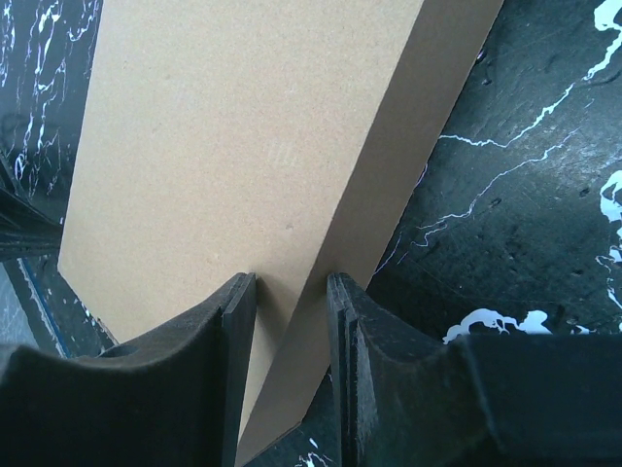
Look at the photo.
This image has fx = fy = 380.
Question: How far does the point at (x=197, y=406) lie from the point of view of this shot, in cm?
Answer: 7.1 cm

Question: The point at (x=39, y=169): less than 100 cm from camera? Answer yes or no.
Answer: yes

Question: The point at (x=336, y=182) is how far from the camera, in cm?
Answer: 12.6 cm

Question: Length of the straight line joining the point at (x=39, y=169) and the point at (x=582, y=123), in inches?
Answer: 19.6 in

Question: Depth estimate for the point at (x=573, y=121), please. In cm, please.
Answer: 13.7 cm

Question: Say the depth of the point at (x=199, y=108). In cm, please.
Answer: 16.3 cm

